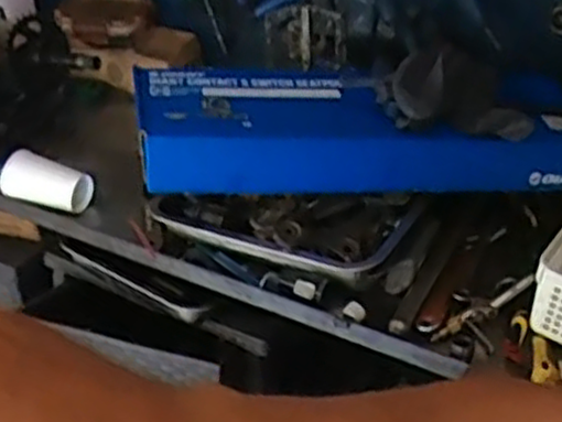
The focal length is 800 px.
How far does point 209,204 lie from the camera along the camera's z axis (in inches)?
35.41

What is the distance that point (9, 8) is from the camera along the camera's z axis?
51.44 inches

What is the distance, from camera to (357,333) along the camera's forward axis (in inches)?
33.74

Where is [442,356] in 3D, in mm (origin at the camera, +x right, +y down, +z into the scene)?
(166, 149, 807)

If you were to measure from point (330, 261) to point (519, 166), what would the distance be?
0.25m

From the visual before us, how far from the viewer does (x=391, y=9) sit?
42.27 inches

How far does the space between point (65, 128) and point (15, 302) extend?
293mm

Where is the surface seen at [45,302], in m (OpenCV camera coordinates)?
(-0.324, 0.127, 1.134)

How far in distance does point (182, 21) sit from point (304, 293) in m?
0.59

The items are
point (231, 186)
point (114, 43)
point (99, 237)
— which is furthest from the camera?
point (114, 43)

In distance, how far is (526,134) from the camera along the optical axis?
85.7 centimetres

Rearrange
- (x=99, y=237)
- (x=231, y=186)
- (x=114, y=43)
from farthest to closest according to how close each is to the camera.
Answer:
(x=114, y=43), (x=99, y=237), (x=231, y=186)

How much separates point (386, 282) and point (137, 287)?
315mm

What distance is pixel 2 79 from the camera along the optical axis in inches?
45.86

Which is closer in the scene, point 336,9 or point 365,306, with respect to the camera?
point 365,306

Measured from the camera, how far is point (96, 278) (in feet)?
3.55

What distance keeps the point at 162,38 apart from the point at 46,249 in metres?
0.36

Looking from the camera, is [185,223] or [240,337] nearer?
[185,223]

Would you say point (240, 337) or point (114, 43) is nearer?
point (240, 337)

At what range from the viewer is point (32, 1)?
52.62 inches

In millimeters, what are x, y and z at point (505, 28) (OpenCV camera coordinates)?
(280, -229, 989)

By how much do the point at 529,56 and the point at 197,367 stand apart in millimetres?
570

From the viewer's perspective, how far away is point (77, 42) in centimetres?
123.3
